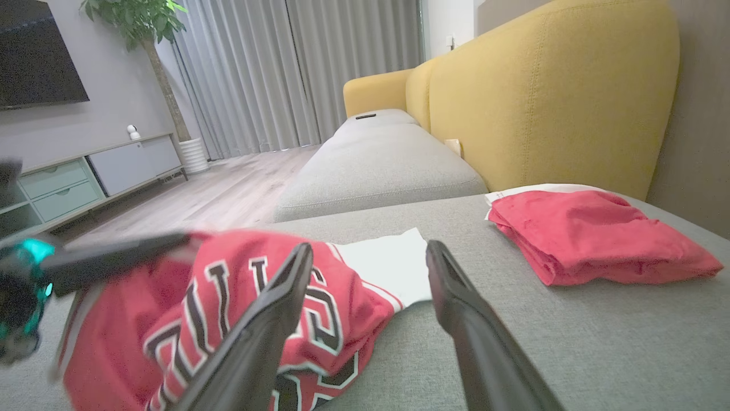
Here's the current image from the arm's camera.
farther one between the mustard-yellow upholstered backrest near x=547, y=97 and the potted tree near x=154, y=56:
The potted tree
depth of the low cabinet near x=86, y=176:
1.91 m
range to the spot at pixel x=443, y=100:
1.18 m
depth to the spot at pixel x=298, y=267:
0.09 m
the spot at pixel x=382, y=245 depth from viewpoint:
0.35 m
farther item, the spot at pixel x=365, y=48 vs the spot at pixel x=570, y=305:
The spot at pixel x=365, y=48
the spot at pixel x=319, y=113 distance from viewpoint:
3.71 m
